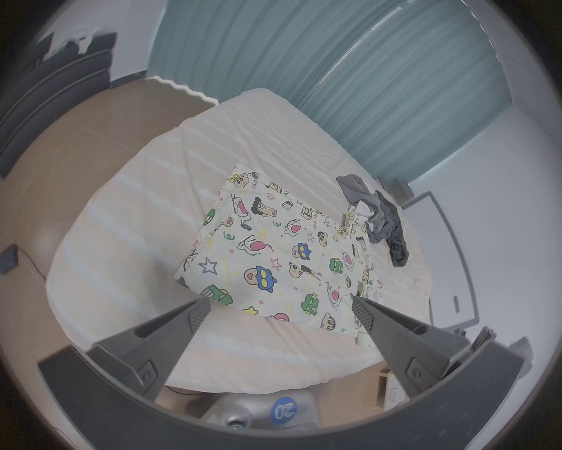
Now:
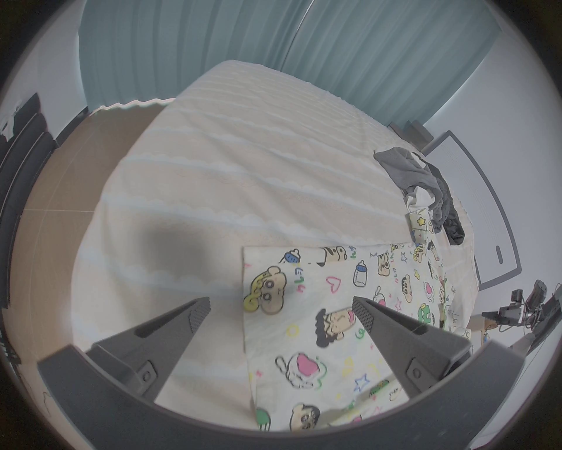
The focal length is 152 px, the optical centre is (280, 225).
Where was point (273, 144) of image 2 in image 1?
[267, 143]
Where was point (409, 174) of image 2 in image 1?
[358, 193]
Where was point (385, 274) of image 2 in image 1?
[306, 218]
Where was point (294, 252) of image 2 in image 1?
[256, 175]
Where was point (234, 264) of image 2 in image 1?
[230, 167]
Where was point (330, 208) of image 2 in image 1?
[283, 176]
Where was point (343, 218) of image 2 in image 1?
[289, 183]
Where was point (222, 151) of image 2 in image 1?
[242, 135]
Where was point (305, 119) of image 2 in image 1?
[295, 141]
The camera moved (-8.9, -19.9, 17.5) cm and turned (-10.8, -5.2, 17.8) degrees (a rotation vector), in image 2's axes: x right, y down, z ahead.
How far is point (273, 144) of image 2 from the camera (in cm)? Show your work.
Match in image 1: (267, 143)
Lens distortion: too large to triangulate
Depth ≈ 26.0 cm
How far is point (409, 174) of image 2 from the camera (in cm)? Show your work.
Match in image 1: (358, 193)
Lens distortion: too large to triangulate
Depth ≈ 38.3 cm
